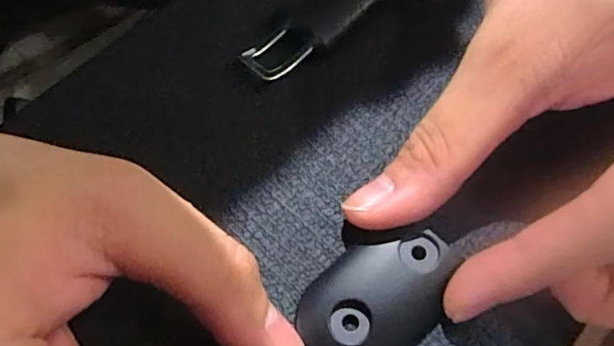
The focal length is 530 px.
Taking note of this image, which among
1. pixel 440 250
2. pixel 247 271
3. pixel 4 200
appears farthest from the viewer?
pixel 440 250

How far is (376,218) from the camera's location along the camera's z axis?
0.147m

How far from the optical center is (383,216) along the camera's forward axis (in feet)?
0.482

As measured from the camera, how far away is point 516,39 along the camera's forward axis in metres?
0.139

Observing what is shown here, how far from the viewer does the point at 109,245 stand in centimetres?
11.9

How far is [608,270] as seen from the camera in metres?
0.138

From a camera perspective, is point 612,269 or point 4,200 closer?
point 4,200

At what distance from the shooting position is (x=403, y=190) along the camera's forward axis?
0.147 metres

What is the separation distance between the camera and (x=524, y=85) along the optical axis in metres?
0.138

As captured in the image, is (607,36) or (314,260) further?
(314,260)

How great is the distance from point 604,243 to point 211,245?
0.292ft

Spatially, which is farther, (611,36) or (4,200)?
(611,36)

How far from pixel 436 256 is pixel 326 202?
37 mm

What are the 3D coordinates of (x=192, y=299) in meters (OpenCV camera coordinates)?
(-0.027, 0.029, 0.122)

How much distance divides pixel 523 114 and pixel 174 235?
3.78 inches

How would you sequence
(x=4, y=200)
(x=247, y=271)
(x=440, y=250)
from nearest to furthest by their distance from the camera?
(x=4, y=200)
(x=247, y=271)
(x=440, y=250)

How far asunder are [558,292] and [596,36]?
0.066 meters

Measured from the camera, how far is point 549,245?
0.128 m

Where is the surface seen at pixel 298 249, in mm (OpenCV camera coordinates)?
(-3, 23, 158)

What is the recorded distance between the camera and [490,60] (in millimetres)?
143

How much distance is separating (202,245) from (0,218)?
0.043 meters

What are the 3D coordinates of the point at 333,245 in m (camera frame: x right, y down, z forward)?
(0.008, 0.021, 0.159)
